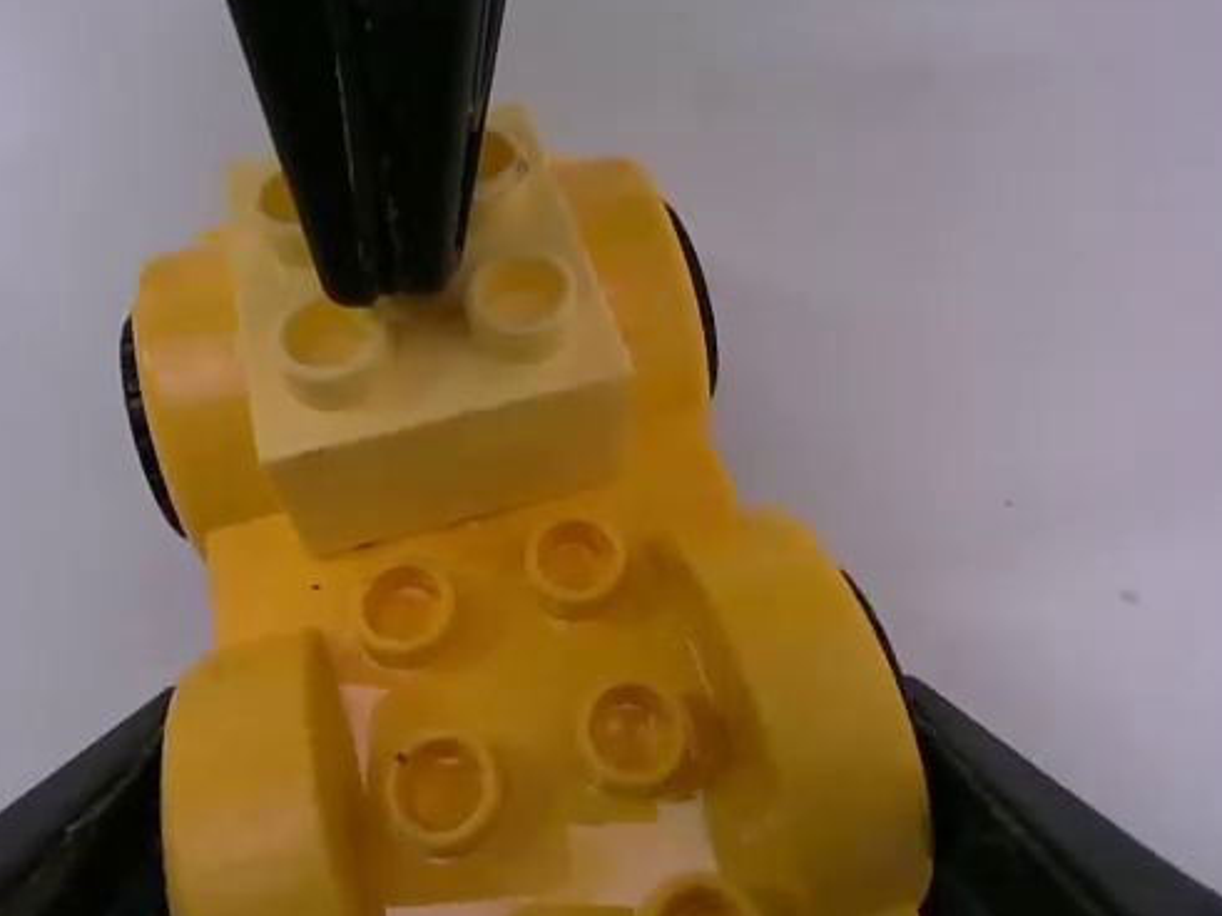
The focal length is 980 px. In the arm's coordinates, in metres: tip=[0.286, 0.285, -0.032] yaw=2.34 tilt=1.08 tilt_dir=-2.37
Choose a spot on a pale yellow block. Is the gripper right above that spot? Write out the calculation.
Pale yellow block: pixel (449, 449)
Going straight down, the gripper lands at: (547, 740)
Gap right in the picture ≈ -0.009 m
Gap up in the picture ≈ 0.020 m
Picture right, in the arm's axes = (cos(yaw), sin(yaw)) = (cos(2.34), sin(2.34)) = (-0.696, 0.718)
Picture up, in the arm's axes = (-sin(yaw), cos(yaw)) = (-0.718, -0.696)
Move = gap right × picture right + gap up × picture up = -0.009 × (-0.696, 0.718) + 0.020 × (-0.718, -0.696) = (-0.008, -0.020) m
Target = tip + move = (0.286, 0.285) + (-0.008, -0.020) = (0.278, 0.265) m
Length of the move = √((-0.008)² + (-0.020)²) = 0.022 m
Lined up (within 0.02 m)? 0.022 ≥ 0.02, so no
